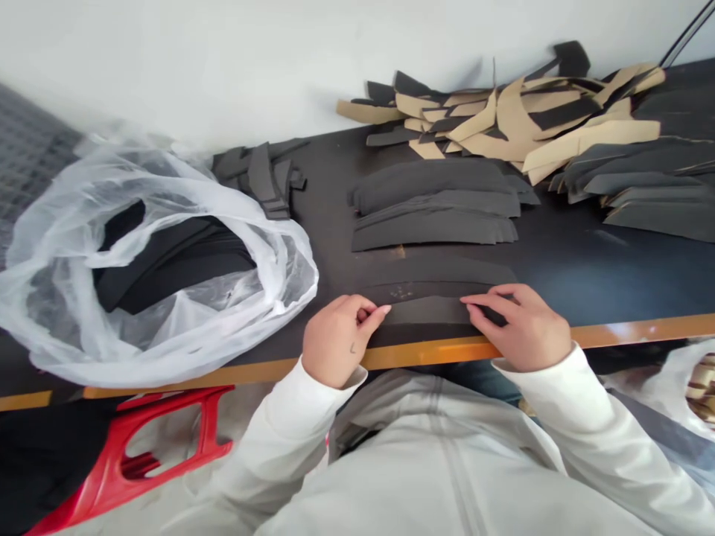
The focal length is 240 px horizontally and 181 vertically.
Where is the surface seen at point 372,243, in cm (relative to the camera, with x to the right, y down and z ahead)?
(2.2, -4.7, 34.9)

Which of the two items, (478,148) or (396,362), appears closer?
(396,362)

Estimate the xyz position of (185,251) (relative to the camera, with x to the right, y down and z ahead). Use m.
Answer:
(-0.252, -0.033, 0.373)

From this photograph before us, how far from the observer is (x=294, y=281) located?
357mm

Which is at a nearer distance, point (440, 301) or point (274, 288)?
point (440, 301)

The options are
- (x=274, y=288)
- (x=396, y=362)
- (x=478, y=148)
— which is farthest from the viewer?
(x=478, y=148)

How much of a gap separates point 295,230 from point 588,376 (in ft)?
1.34

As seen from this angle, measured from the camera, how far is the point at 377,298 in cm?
31.9

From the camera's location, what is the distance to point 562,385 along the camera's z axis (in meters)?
0.20

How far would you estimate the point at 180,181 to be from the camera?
0.36 meters

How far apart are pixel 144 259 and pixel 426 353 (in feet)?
1.41

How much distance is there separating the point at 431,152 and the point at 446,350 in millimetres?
434

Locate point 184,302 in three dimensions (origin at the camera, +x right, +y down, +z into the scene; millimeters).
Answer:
(-256, 69, 374)

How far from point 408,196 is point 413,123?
0.27 metres

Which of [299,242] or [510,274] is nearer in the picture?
[510,274]

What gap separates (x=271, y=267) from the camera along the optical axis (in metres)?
0.34

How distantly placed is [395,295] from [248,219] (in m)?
0.28

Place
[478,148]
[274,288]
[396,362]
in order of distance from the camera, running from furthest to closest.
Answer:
[478,148] > [274,288] > [396,362]

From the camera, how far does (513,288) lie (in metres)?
0.25

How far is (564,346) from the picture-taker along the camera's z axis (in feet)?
0.70

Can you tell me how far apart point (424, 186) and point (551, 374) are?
0.32m

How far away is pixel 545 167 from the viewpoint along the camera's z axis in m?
0.34

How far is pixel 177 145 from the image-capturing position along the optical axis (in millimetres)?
488
